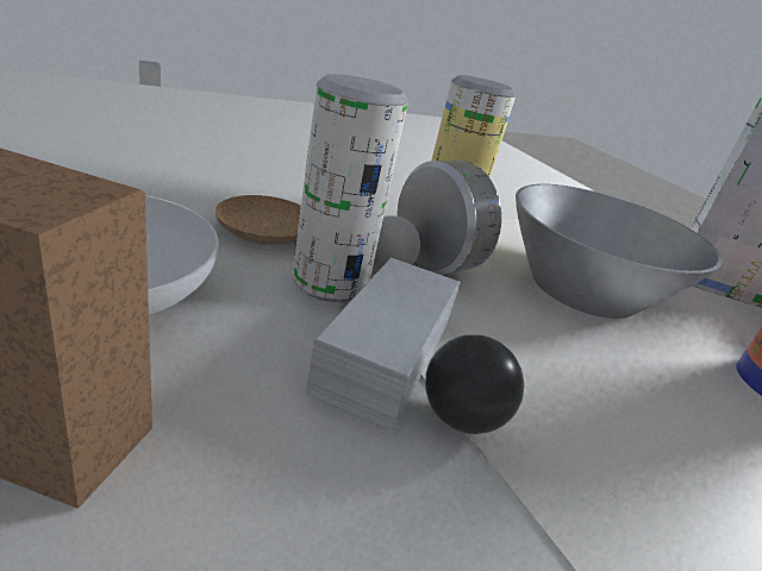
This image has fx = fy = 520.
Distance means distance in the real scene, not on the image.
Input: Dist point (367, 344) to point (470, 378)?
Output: roughly 5.2 centimeters
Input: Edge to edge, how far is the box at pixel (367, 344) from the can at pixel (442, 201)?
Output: roughly 4.4 centimeters
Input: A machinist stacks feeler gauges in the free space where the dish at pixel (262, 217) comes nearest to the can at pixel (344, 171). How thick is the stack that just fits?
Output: roughly 2.5 centimeters
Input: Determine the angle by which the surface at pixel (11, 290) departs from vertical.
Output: roughly 0 degrees
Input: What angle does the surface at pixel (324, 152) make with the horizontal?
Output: roughly 90 degrees
